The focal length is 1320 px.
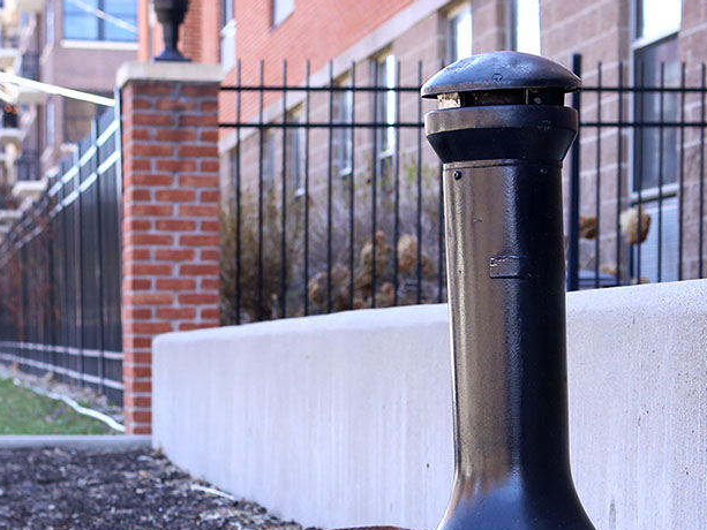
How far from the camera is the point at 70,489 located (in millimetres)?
6994

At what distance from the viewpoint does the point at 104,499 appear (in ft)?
21.6

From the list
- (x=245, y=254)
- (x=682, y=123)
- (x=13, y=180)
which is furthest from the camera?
(x=13, y=180)

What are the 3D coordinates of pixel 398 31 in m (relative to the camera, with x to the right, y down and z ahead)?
(0.47, -2.44, 13.82)

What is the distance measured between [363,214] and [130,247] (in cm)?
198

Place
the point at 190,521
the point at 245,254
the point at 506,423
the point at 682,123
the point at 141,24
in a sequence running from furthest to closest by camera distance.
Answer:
the point at 141,24 → the point at 245,254 → the point at 682,123 → the point at 190,521 → the point at 506,423

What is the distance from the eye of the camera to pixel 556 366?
204 centimetres

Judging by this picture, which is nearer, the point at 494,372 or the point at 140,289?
the point at 494,372

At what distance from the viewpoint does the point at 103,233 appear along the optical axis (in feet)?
38.0

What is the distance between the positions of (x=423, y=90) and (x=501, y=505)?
674 mm

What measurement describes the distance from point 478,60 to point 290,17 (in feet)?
53.2

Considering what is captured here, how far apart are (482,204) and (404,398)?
2.68 meters

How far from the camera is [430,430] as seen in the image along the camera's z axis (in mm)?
4334

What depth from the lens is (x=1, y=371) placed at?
2352cm

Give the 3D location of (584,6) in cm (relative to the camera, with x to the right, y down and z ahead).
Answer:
(173, -194, 985)

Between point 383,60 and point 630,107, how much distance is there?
5655 millimetres

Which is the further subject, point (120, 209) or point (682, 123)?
point (120, 209)

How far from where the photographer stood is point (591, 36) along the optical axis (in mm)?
9763

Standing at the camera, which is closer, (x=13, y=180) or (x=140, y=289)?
(x=140, y=289)

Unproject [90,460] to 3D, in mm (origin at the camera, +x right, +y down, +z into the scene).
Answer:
(-1628, 1212, 8238)

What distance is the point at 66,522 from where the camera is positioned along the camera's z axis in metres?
5.93

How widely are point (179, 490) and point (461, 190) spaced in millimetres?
5167

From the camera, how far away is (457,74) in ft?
6.81
